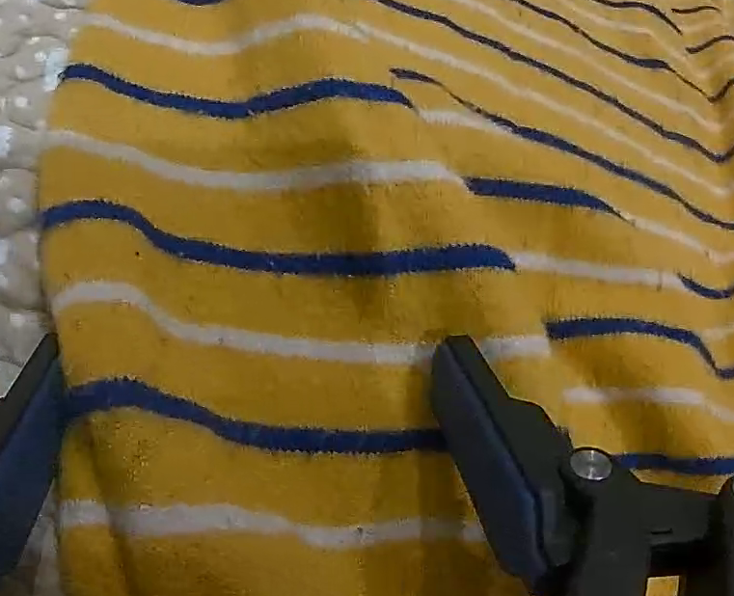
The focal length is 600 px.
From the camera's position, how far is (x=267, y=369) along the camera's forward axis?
0.358ft

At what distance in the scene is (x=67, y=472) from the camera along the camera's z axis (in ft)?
0.301

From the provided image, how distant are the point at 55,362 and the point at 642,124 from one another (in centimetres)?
22.3

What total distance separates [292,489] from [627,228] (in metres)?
0.125

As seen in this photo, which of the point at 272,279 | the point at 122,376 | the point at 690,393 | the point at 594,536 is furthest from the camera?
the point at 690,393

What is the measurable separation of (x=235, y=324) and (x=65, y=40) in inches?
3.82

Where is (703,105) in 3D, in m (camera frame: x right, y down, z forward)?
(0.172, -0.085, 0.252)

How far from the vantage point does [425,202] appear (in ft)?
0.398

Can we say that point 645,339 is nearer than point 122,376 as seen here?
No

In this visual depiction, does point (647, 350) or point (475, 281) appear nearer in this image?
point (475, 281)

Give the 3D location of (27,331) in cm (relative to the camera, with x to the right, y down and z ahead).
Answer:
(-6.7, 0.9, 10.6)

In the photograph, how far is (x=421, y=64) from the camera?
17.3cm

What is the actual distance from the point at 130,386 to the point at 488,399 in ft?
0.198

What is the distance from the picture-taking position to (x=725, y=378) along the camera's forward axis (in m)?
0.167

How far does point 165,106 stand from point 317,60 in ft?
0.124

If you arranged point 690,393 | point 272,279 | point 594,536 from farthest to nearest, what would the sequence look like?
point 690,393 → point 272,279 → point 594,536

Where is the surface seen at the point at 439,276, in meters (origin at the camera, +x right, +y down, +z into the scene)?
(0.015, -0.004, 0.119)

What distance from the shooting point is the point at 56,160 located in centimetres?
11.2

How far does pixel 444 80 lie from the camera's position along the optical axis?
174mm

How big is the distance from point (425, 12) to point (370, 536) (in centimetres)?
16.5

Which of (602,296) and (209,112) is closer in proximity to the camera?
(209,112)

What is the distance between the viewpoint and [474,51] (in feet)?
0.622

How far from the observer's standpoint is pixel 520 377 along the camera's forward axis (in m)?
0.117
